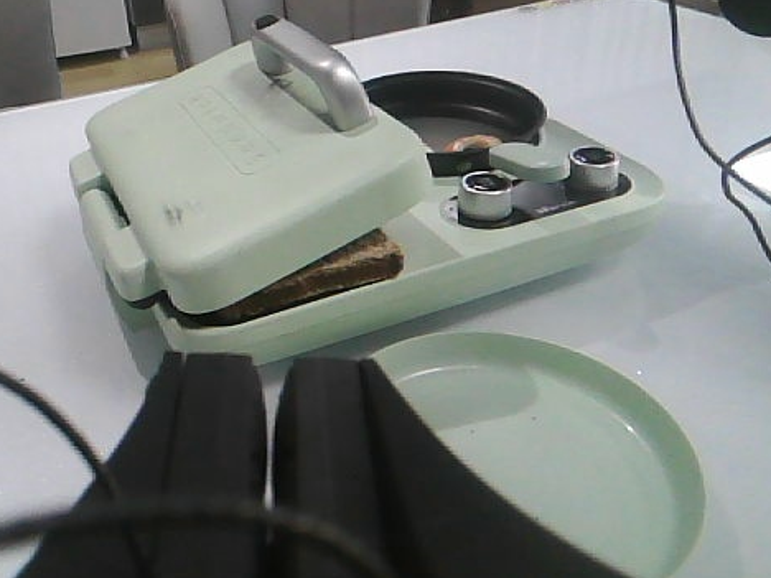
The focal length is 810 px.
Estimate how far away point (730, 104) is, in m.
0.787
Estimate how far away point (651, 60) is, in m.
0.908
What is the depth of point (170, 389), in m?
0.101
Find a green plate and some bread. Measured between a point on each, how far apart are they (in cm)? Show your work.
Green plate: at (564, 437), depth ≈ 42.1 cm
Bread: at (369, 261), depth ≈ 45.1 cm
Difference in the image plane ≈ 13.2 cm
Depth difference = 45.1 - 42.1 = 3.0 cm
Total distance = √(difference in the image plane² + depth difference²) = √(13.2² + 3.0²) = 13.5 cm
